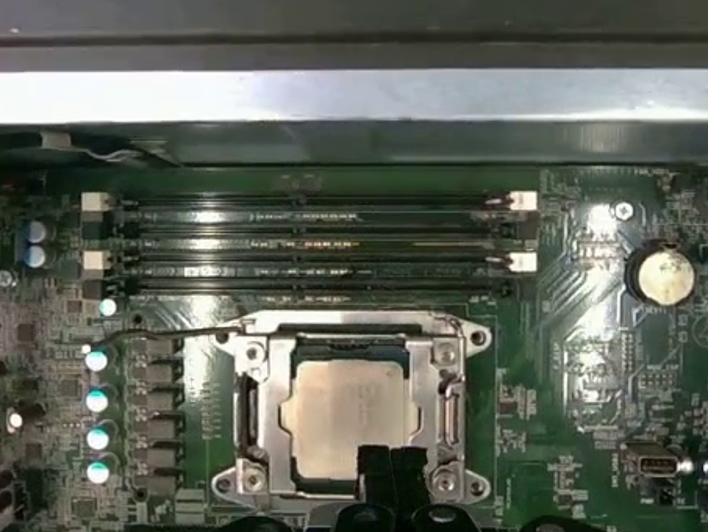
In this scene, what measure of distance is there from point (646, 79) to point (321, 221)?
0.157 meters

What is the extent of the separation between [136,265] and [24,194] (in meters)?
0.051

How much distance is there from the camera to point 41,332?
23.2 cm

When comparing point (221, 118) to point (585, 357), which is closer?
point (221, 118)

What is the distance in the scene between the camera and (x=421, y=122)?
0.081 metres

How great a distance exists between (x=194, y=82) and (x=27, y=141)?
12.5 cm

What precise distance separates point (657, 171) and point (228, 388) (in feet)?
0.571

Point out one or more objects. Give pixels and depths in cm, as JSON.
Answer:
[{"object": "cpu", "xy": [346, 423], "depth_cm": 22.5}]

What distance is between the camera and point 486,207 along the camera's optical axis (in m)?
0.222

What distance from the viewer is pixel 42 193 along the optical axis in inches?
8.99

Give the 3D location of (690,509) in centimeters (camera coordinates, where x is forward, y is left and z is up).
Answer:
(23.3, -12.4, -9.0)

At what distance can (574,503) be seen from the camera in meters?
0.233

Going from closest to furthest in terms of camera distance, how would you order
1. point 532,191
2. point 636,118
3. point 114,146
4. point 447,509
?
1. point 636,118
2. point 447,509
3. point 114,146
4. point 532,191

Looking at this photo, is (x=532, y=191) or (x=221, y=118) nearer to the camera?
(x=221, y=118)

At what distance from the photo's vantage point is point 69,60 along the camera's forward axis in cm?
7.8

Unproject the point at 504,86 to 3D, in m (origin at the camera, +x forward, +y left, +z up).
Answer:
(0.078, -0.019, 0.023)

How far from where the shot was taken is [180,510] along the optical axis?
23.6 centimetres

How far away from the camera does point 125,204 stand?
22.2 centimetres
